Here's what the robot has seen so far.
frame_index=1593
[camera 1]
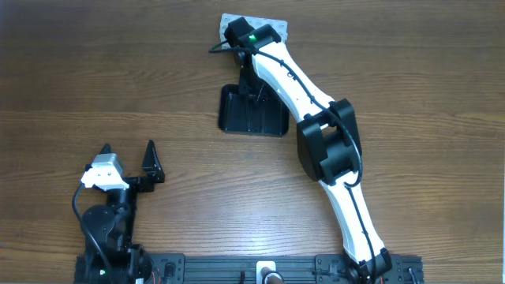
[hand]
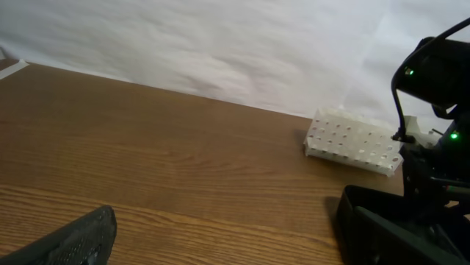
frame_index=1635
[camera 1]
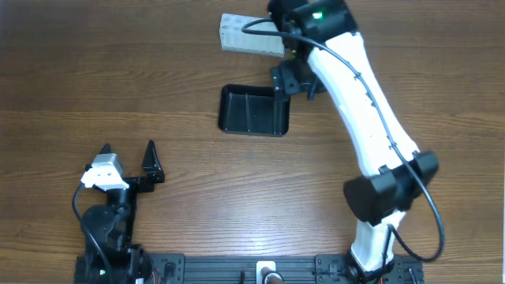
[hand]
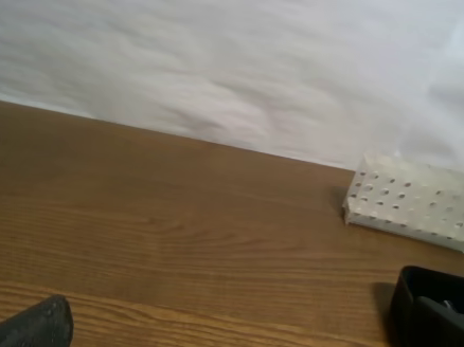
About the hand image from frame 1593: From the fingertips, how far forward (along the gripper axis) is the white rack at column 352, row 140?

352 millimetres

